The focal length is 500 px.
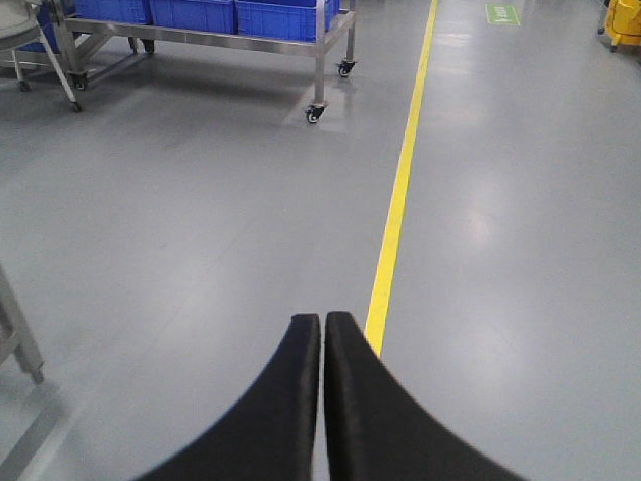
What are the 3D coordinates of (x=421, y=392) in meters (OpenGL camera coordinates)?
(0.254, -0.384, -1.290)

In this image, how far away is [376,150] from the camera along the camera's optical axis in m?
2.377

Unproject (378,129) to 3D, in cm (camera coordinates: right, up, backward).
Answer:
(29.8, 56.7, -256.7)

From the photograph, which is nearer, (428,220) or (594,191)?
(428,220)

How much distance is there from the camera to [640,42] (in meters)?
3.650

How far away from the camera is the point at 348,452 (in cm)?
7.2

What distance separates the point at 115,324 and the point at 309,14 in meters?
1.685

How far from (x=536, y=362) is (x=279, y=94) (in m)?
2.132

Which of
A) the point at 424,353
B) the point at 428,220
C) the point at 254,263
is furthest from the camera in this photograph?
the point at 428,220

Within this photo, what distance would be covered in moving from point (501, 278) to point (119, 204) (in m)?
1.426

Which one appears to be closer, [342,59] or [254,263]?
[254,263]

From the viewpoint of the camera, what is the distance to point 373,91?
3005 millimetres

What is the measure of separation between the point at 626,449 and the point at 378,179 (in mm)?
1303

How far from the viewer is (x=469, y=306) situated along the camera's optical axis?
1.545 metres

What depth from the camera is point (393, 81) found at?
315.9cm

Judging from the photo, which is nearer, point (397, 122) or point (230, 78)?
point (397, 122)

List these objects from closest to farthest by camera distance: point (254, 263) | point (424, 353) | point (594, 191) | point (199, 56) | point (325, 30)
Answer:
1. point (424, 353)
2. point (254, 263)
3. point (594, 191)
4. point (325, 30)
5. point (199, 56)

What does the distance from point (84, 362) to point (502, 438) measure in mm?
1065

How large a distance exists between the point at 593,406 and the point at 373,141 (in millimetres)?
1543

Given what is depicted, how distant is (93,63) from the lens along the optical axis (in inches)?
130.18

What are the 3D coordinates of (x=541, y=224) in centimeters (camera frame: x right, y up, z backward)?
(83.3, 6.0, -190.9)

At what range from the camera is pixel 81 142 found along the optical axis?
2389 millimetres

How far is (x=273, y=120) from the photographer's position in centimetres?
263.6
